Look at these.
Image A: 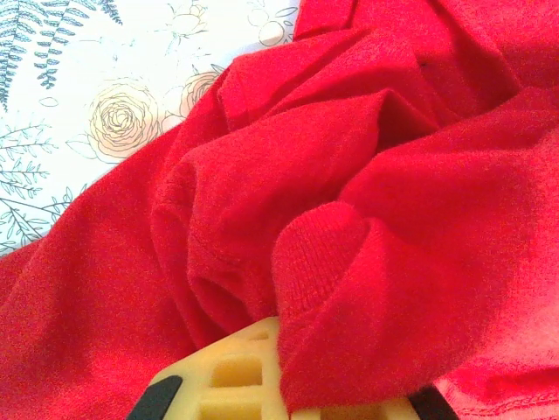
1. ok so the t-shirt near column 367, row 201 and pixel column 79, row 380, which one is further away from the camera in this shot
Pixel column 79, row 380.
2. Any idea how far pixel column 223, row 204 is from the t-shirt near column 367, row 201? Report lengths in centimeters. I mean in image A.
4.0 centimetres.
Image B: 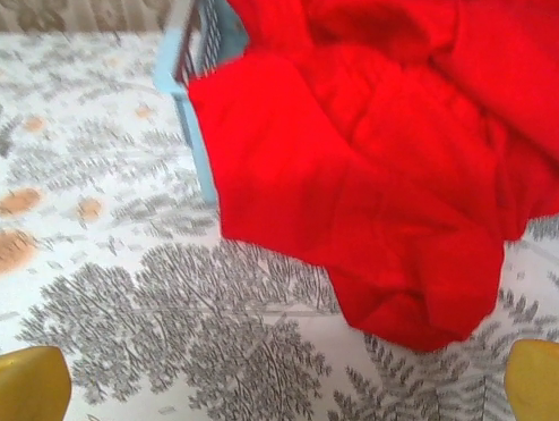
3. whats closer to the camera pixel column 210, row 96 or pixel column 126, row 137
Pixel column 210, row 96.
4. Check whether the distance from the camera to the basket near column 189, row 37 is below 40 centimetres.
Yes.
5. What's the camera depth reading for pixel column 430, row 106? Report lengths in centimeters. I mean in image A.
13.1 centimetres.
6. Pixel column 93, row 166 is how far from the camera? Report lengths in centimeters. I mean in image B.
28.7 centimetres.
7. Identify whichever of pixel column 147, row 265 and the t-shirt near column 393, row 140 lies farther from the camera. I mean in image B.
Pixel column 147, row 265.
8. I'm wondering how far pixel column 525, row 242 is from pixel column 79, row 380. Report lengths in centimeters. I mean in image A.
15.1 centimetres.
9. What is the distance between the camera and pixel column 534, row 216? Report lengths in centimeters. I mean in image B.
22.3 centimetres.
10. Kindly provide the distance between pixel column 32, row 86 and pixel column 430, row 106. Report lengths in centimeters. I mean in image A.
17.8 centimetres.
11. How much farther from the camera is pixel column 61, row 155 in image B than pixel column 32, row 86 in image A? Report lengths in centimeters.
13.6 centimetres.
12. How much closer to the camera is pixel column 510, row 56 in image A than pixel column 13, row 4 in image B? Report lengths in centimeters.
28.5 centimetres.
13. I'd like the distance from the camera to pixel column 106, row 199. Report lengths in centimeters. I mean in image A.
14.7 centimetres.
